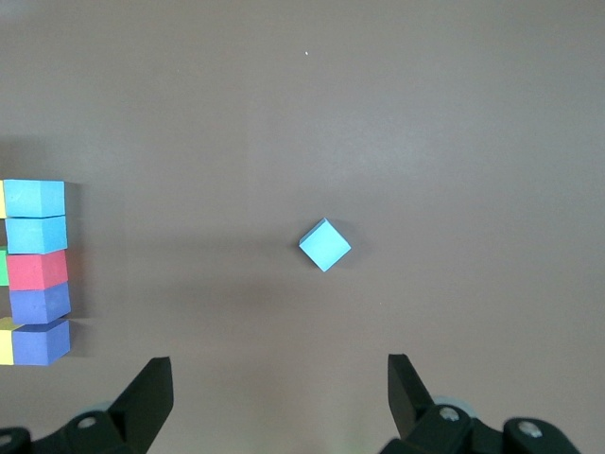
Q: Compute the lateral displacement of the lone blue foam cube from the center of the fingertips.
[a] left: 4.7 centimeters [b] right: 4.7 centimeters
A: [b] right: 4.7 centimeters
Q: The lone blue foam cube: how far in front of the fingers, along the direction the hand points?
[a] 68.9 centimeters [b] 26.5 centimeters [c] 42.8 centimeters
A: [c] 42.8 centimeters
